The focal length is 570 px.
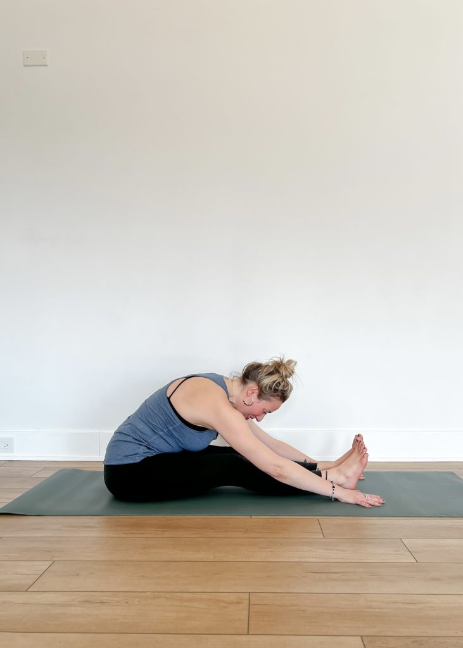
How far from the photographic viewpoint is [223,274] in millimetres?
3410

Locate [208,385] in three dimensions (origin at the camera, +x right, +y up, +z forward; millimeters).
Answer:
(-94, -255, 2369)

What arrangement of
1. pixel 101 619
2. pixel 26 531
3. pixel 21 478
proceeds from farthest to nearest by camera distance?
pixel 21 478
pixel 26 531
pixel 101 619

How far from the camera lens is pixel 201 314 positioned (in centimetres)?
342

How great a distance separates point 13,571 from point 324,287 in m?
2.27

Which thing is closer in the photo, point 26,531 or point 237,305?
point 26,531

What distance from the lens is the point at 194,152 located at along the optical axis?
3.42 meters

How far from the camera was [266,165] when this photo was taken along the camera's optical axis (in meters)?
3.41

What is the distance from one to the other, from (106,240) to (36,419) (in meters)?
1.16

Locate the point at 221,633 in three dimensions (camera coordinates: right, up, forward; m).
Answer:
(-0.02, -0.77, 1.42)

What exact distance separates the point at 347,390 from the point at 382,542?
1.43 meters

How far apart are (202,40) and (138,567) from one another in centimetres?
292

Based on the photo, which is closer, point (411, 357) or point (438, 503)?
point (438, 503)

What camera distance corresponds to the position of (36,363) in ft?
11.3

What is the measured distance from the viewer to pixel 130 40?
3.42m

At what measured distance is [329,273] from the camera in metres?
3.41

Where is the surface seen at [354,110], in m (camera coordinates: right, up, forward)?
(0.73, 1.27, 3.40)

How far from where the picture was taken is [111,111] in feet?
11.3

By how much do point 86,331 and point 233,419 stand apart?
1511 millimetres

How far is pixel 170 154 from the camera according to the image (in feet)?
11.2

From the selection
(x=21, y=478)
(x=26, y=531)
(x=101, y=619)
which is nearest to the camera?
(x=101, y=619)

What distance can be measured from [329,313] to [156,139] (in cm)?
147
